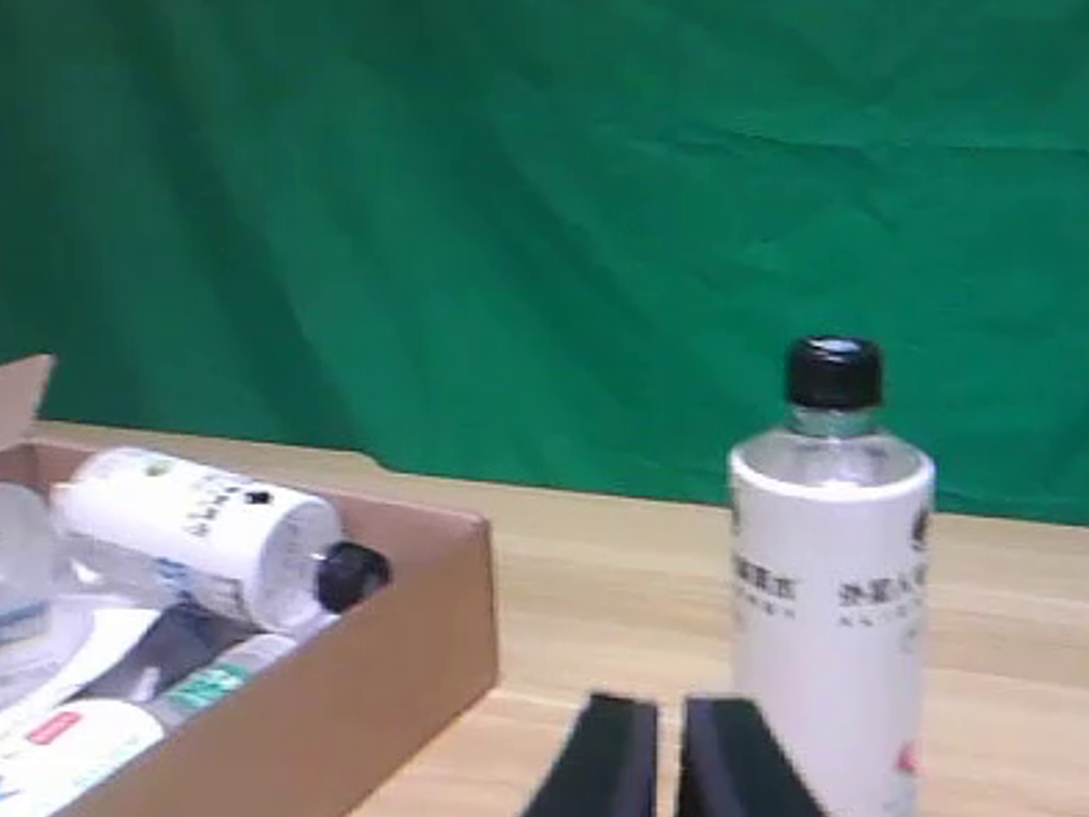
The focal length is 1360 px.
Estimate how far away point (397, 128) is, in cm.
103.5
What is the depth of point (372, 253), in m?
1.078
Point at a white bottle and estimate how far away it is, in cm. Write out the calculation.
Location: (829, 632)
Opposite edges: (735, 600), (923, 613)
Apparent size = √((923 - 735)² + (613 - 600)²) = 188 px
Real size ≈ 6.0 cm
Distance = focal length · real size / apparent size = 1360 · 6.0 / 188 = 43.4 cm
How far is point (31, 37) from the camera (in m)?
1.090
